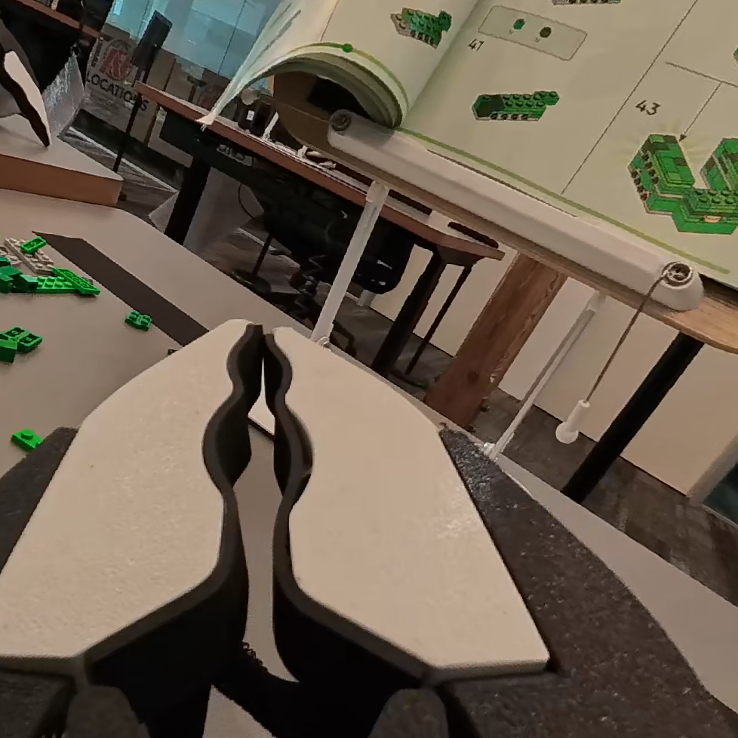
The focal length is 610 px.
From where the picture was taken, the surface at 524,431 is about 128.0 inches away.
In this image, the depth of the surface at 302,579 is roughly 2.8 inches.
Between the surface at 542,595 and the surface at 514,89, the more distant from the lens is the surface at 514,89.
Of the surface at 720,173 and the surface at 81,515, the one farther from the camera is the surface at 720,173.
From where the picture was taken, the surface at 273,1 is about 169.1 inches away.
Measured in 3D, the distance from the surface at 720,173 to the surface at 273,1 is 188.6 inches.
